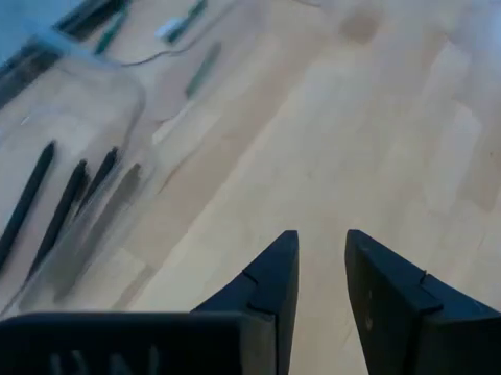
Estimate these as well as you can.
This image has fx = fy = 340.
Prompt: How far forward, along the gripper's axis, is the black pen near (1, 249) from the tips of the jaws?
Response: about 16.9 cm

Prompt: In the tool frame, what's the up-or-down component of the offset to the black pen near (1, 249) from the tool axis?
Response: 9.8 cm down

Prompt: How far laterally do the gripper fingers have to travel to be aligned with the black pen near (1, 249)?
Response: 27.3 cm left

